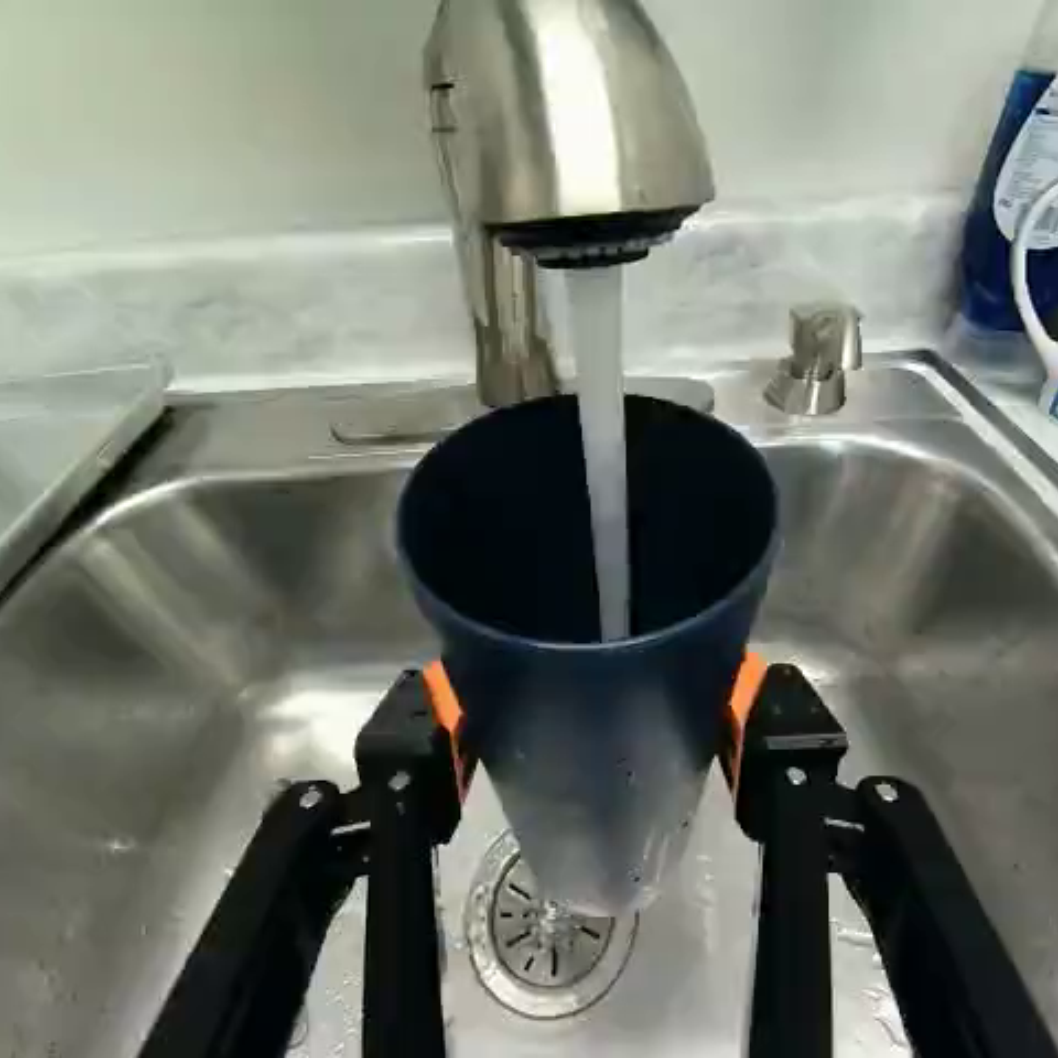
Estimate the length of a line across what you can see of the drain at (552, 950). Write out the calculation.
Physical span ≈ 10.8 cm
Edges: (467, 895), (612, 989)
Span in pixels = √((612 - 467)² + (989 - 895)²) = 173 px
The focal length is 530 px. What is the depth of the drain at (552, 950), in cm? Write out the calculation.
Depth = focal length · physical span / span in pixels = 530 · 10.8 / 173 = 33.1 cm
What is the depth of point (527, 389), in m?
0.325
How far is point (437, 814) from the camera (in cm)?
12.8
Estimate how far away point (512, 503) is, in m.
0.140
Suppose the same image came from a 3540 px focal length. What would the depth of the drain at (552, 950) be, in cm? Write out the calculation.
Depth = focal length · physical span / span in pixels = 3540 · 10.8 / 173 = 221.0 cm
